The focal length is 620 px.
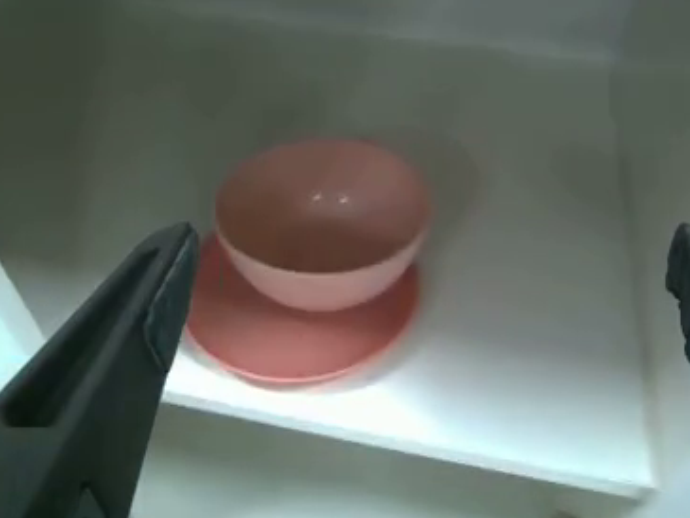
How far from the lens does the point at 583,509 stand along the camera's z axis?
0.456m

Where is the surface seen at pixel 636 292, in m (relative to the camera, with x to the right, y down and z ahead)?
(0.198, 0.022, 0.401)

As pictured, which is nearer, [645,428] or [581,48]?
[645,428]

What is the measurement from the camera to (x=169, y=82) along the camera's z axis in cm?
56.5

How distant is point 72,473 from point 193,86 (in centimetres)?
52.7

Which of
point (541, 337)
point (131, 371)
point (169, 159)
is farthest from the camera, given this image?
point (169, 159)

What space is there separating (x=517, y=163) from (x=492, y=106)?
0.232ft

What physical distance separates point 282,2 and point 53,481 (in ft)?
1.981

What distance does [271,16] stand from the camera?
0.617m

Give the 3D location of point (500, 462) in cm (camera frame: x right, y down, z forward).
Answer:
(9.0, 11.7, 34.7)

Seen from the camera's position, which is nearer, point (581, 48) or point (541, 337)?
point (541, 337)

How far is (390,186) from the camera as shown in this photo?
0.411m

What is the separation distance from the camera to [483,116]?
517 mm

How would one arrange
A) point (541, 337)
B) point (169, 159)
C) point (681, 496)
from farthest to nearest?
1. point (169, 159)
2. point (541, 337)
3. point (681, 496)

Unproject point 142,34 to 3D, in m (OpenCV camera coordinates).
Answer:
(-0.194, -0.218, 0.610)

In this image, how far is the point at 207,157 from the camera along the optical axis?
50.4 centimetres

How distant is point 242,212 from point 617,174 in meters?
0.289

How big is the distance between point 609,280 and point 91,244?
0.368 m

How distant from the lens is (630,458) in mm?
337

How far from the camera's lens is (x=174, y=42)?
601 mm

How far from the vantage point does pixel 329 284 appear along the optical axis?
354 millimetres

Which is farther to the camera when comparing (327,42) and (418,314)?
(327,42)

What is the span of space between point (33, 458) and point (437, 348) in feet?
1.089
